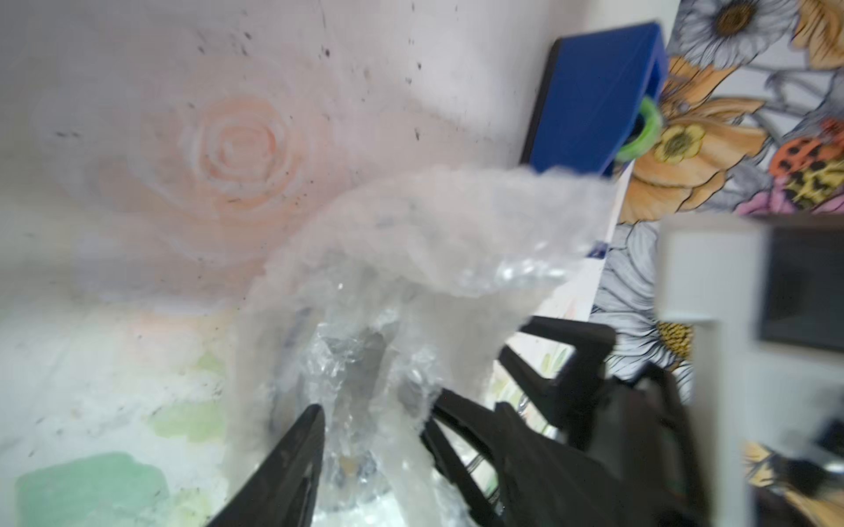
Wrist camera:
| the blue tape dispenser in-plane fingertip correction | right 122 mm, up 91 mm |
| tool tip to the blue tape dispenser along axis | 163 mm |
